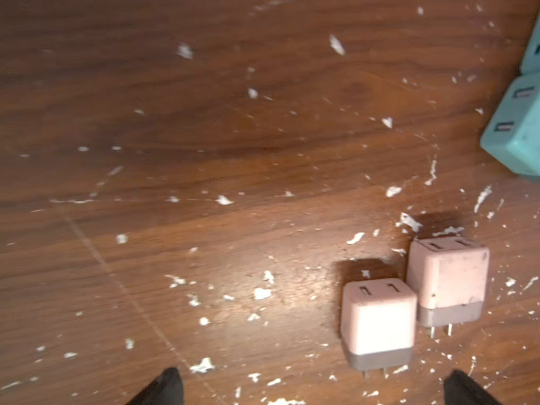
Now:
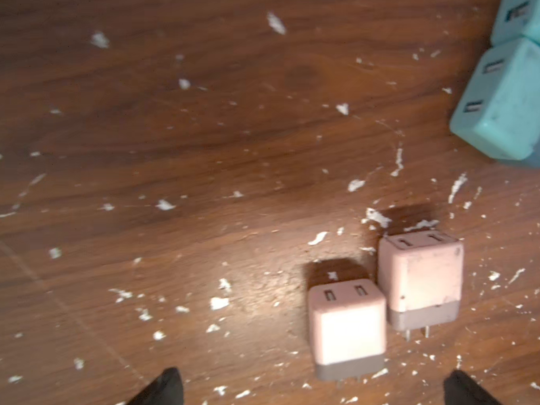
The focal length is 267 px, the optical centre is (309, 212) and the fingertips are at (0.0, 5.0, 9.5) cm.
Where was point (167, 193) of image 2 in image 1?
[227, 189]
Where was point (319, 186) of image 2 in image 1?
[361, 190]
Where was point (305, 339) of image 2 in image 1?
[336, 332]
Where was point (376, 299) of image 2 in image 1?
[408, 296]
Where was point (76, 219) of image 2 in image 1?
[144, 209]
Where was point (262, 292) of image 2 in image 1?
[301, 286]
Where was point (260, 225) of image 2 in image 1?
[306, 223]
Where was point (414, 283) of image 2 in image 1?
[443, 283]
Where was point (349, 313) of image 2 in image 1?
[385, 307]
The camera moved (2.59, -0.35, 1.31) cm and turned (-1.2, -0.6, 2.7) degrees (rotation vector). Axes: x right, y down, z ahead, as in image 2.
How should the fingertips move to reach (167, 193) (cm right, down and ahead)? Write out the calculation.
In image 1: (227, 189)
Lens distortion: small
Without the rotation = (227, 189) rotated by (1.2, 0.6, -2.7) degrees = (229, 187)
Parallax in x = 229 - 167 = 62 px
Pixels from centre = 229 - 309 = -80 px
Depth = (focal length · move right - pixels from centre · move ahead) / parallax = (267 · 2.59 - (-80) · 1.31) / 62 = (691.53 - (-104.8)) / 62 = 796.33 / 62 = 12.8 cm
Right of the camera = (x - centre x) · depth / focal length = (167 - 309) · 12.8 / 267 = -6.8 cm
Down from the camera = (y - centre y) · depth / focal length = (193 - 212) · 12.8 / 267 = -0.9 cm
From the fingertips = (right, down, depth) - fingertips = (-6.8, -0.9, 12.8) - (0.0, 5.0, 9.5) = (-6.8, -5.9, 3.3) cm
Is that point where the fingertips would close? no
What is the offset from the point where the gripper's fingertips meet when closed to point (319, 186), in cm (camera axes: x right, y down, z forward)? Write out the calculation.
In image 1: (361, 190)
Lens distortion: small
Without the rotation = (361, 190) rotated by (1.2, 0.6, -2.7) degrees = (363, 182)
Parallax in x = 363 - 319 = 44 px
Pixels from centre = 363 - 309 = 54 px
Depth = (focal length · move right - pixels from centre · move ahead) / parallax = (267 · 2.59 - 54 · 1.31) / 44 = (691.53 - 70.74) / 44 = 620.79 / 44 = 14.1 cm
Right of the camera = (x - centre x) · depth / focal length = (319 - 309) · 14.1 / 267 = 0.5 cm
Down from the camera = (y - centre y) · depth / focal length = (186 - 212) · 14.1 / 267 = -1.4 cm
From the fingertips = (right, down, depth) - fingertips = (0.5, -1.4, 14.1) - (0.0, 5.0, 9.5) = (0.5, -6.4, 4.6) cm
Is that point where the fingertips would close? no
